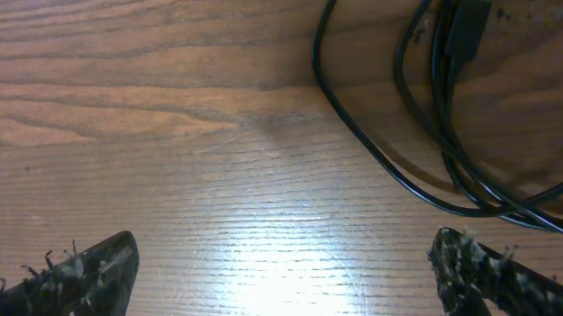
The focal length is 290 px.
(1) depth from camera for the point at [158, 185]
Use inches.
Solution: About 7.4in.
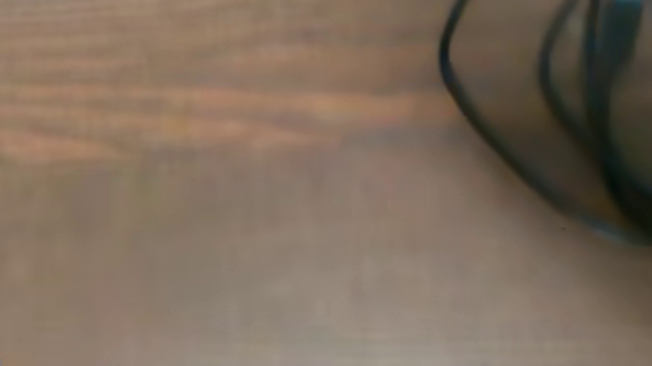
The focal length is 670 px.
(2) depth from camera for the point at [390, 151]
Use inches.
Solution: About 11.7in.
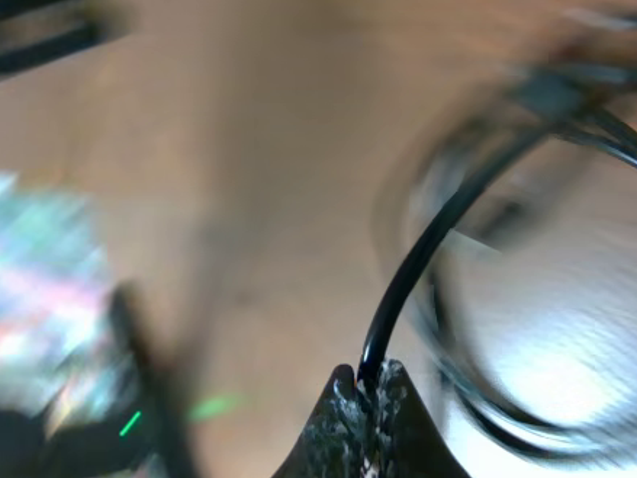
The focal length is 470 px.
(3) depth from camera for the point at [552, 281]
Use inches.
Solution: About 6.8in.
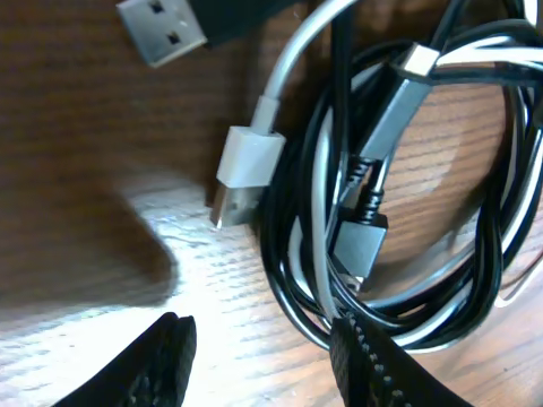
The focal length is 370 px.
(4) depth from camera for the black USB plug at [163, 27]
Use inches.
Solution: About 2.8in.
